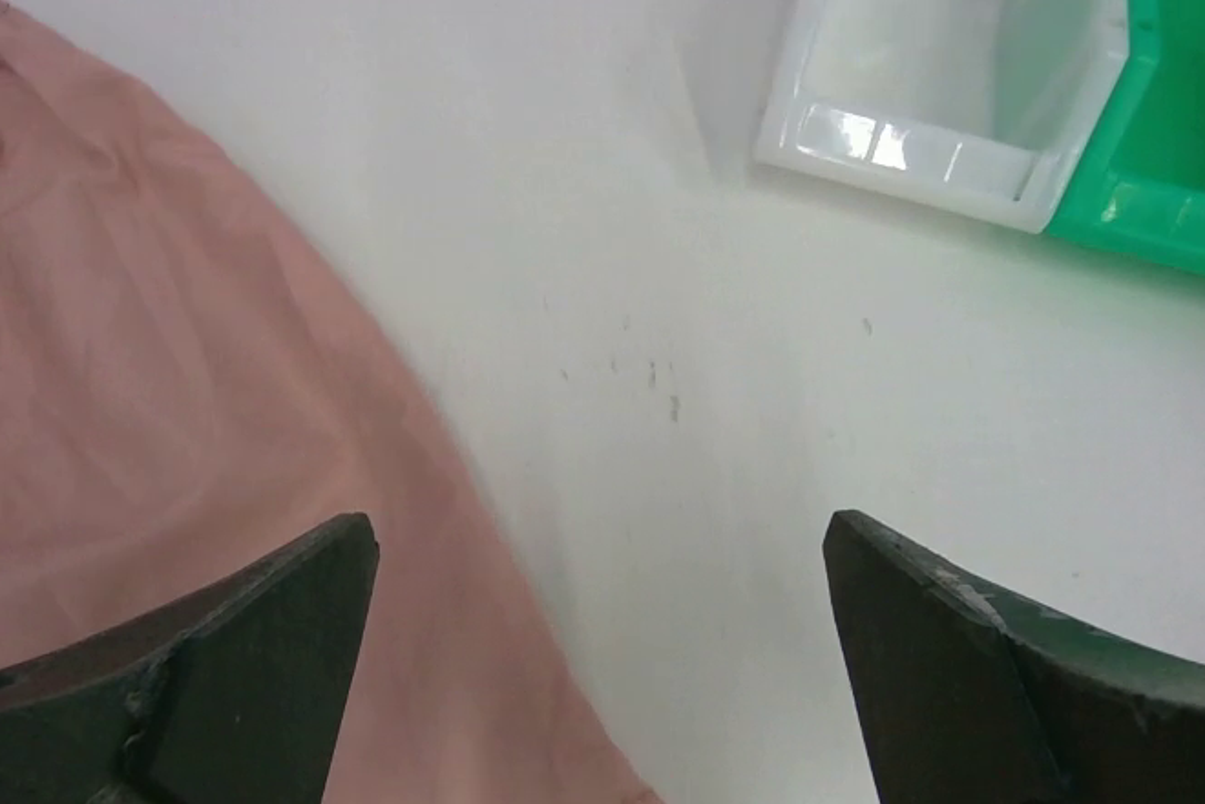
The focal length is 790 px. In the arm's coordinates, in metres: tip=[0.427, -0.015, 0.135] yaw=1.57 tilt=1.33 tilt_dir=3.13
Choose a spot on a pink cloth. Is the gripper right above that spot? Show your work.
Pink cloth: at (121, 391)
Spot straight below the gripper: (585, 648)
Error right in the picture: about -0.157 m
Error up in the picture: about 0.079 m
Picture right, in the arm's axes = (cos(yaw), sin(yaw)) = (cos(1.57), sin(1.57)) = (0.001, 1.000)
Picture up, in the arm's axes = (-sin(yaw), cos(yaw)) = (-1.000, 0.001)
Move = error right * picture right + error up * picture up = -0.157 * (0.001, 1.000) + 0.079 * (-1.000, 0.001) = (-0.079, -0.157) m
Goal = tip + move = (0.427, -0.015) + (-0.079, -0.157) = (0.348, -0.172) m
Distance to move = sqrt((-0.079)^2 + (-0.157)^2) = 0.176 m
Lined up (within 0.02 m)? 0.176 >= 0.02, so no
